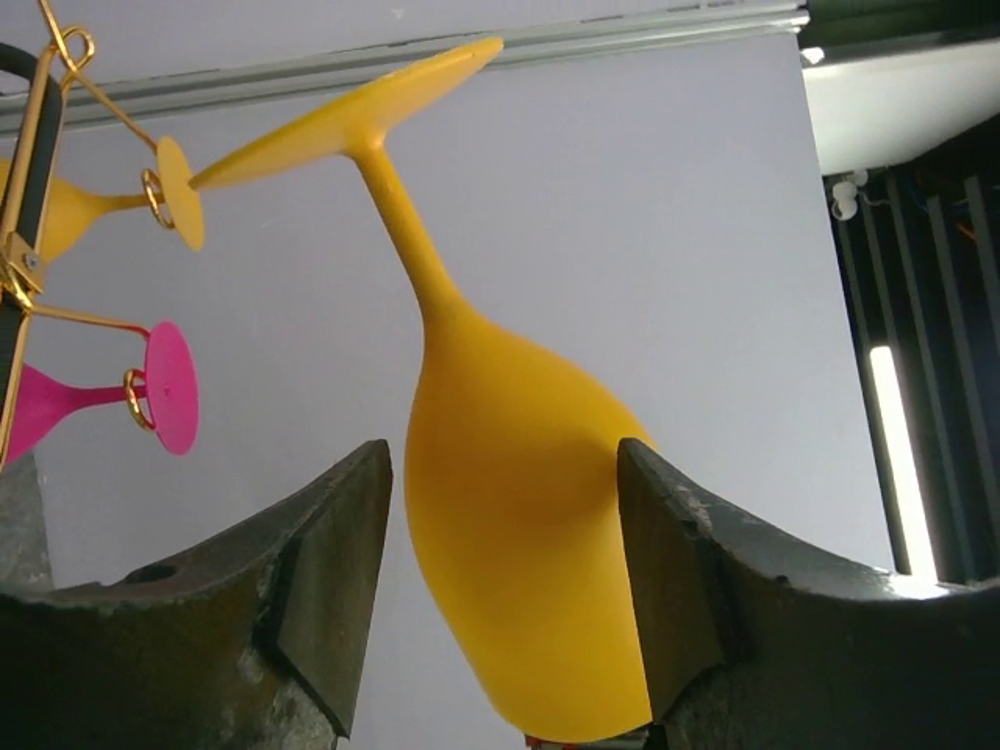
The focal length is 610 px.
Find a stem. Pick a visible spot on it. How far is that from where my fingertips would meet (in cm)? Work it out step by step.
Where the fingertips would meet: pixel (499, 452), depth ≈ 14.9 cm
Stem: pixel (435, 289), depth ≈ 15.3 cm
Ahead = object depth − fingertip depth = 15.3 − 14.9 = 0.4 cm
Right of the fingertips ≈ -1.6 cm
Down from the fingertips ≈ -4.0 cm
Total distance = √(ahead² + right² + down²) = √(0.4² + (-1.6)² + (-4.0)²) = 4.3 cm
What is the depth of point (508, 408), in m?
0.141
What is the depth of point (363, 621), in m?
0.122
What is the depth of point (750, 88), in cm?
74.2
